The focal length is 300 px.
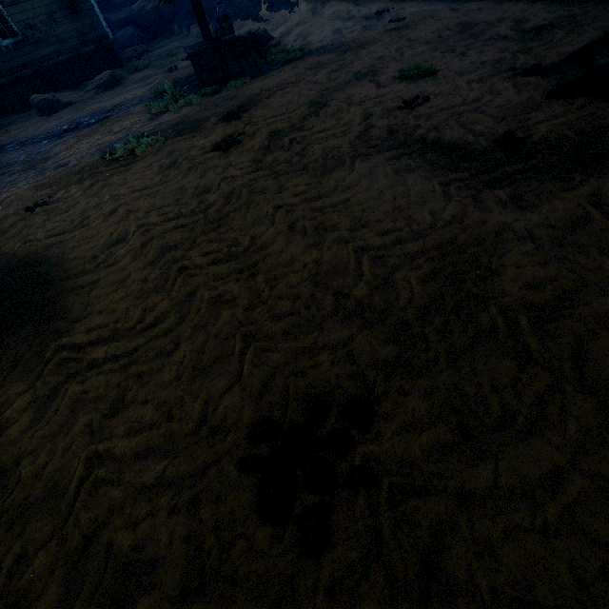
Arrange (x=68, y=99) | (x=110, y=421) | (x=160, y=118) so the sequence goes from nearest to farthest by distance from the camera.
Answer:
(x=110, y=421), (x=160, y=118), (x=68, y=99)

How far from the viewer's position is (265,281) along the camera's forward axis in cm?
305

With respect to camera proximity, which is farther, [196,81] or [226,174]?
[196,81]

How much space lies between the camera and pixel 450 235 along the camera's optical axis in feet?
9.29

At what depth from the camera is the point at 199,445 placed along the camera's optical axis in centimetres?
213

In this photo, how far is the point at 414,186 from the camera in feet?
11.8

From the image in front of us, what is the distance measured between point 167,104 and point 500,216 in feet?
28.5

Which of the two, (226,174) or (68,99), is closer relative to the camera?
(226,174)

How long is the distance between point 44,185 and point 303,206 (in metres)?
5.69

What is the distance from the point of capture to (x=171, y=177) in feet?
16.7

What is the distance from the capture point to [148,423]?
2.30m

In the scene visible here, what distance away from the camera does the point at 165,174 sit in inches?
207

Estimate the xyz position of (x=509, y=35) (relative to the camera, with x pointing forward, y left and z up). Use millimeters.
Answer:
(6219, -4188, 5490)

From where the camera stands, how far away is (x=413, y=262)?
279cm

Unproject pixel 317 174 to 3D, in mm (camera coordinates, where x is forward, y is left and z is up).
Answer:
(4195, -177, 1790)

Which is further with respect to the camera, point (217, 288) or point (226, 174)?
point (226, 174)

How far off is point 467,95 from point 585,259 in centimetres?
403

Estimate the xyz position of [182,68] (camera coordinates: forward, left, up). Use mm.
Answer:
(11273, 4527, 8719)

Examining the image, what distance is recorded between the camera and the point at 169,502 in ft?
6.31

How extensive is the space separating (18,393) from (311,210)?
3.43 meters

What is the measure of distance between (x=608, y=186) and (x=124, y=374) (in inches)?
178

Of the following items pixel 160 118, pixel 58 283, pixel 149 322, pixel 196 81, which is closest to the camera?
pixel 149 322

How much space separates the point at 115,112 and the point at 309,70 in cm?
596
